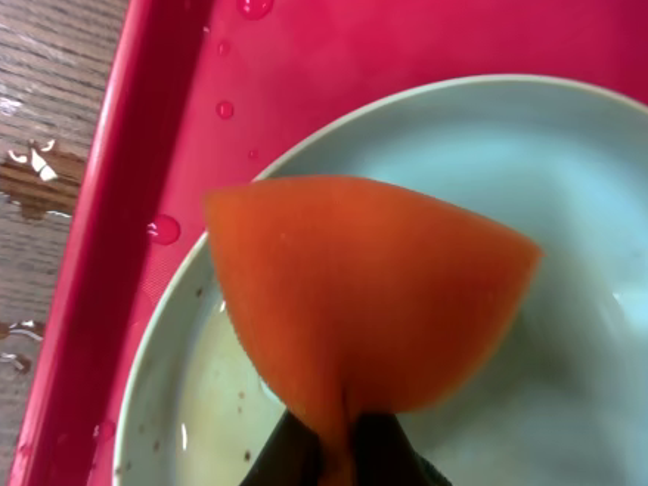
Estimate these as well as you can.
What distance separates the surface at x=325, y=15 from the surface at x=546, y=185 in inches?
2.9
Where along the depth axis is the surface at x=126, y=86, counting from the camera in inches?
4.0
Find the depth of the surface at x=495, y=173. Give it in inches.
5.0
